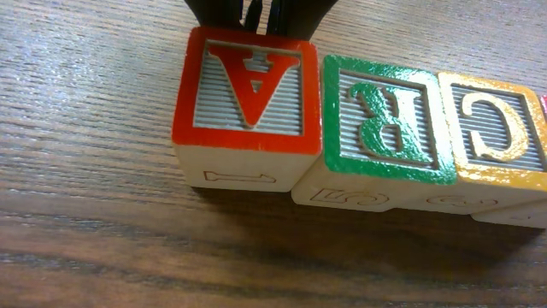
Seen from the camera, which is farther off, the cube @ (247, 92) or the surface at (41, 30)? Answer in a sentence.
That's the surface at (41, 30).
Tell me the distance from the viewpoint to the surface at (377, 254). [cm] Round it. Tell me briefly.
Roughly 8 centimeters.
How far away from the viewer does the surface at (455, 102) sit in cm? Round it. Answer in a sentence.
It's about 7 centimeters away.
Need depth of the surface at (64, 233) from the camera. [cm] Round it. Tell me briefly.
Close to 7 centimeters.
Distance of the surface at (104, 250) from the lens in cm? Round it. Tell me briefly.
About 7 centimeters.
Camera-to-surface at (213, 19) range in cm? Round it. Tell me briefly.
About 6 centimeters.
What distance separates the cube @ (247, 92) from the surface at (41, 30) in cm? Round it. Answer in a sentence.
I get 8 centimeters.
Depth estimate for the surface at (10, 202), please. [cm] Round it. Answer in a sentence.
I'd estimate 7 centimeters.
